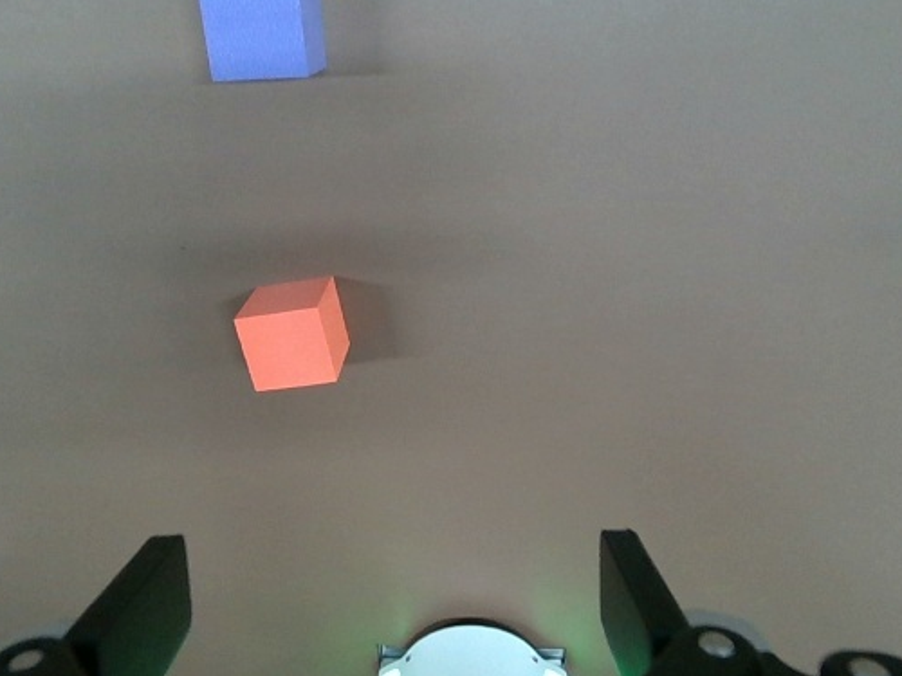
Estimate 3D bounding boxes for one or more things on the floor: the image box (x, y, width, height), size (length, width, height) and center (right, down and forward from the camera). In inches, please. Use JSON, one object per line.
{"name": "orange cube", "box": [235, 276, 115, 115], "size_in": [2.8, 2.5, 2.4], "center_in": [-4.4, -0.3, 20.5]}

